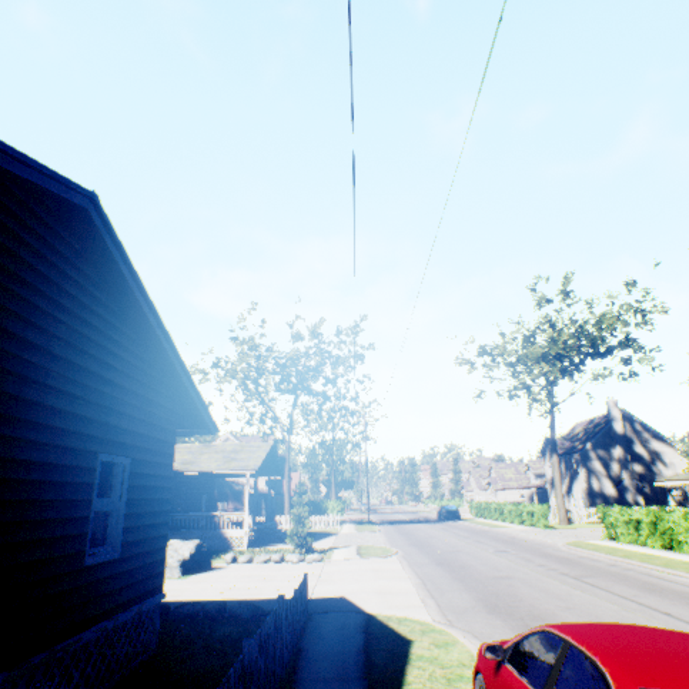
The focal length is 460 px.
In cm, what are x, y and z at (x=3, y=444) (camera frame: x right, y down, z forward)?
(-383, 113, 504)

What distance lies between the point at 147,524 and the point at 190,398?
2602 millimetres

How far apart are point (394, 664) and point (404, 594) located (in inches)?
240

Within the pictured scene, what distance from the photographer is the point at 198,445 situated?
32764mm

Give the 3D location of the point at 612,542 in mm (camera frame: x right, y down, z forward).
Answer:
(14458, 10799, 24629)

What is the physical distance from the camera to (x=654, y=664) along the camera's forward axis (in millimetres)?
3197

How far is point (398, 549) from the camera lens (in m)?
24.3

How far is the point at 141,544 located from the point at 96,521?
6.09ft

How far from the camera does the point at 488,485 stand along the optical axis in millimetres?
77647

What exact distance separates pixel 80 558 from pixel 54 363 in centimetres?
282

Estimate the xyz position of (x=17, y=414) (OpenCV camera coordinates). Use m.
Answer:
(-3.83, 0.83, 5.28)

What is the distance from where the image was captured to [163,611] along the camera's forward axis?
11088 mm

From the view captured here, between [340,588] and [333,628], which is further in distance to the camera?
[340,588]

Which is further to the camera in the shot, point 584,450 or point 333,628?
point 584,450

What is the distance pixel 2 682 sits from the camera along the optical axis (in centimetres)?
472

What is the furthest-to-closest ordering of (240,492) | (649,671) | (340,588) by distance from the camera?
(240,492) > (340,588) > (649,671)

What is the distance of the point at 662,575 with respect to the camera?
15646 millimetres

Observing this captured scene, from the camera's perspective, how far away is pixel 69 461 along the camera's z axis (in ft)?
20.4

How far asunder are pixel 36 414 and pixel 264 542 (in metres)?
27.4

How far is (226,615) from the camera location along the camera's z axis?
11436 mm

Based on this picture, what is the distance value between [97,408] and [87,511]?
150cm

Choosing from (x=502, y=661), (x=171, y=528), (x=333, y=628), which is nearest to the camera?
(x=502, y=661)

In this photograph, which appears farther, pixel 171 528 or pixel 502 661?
pixel 171 528
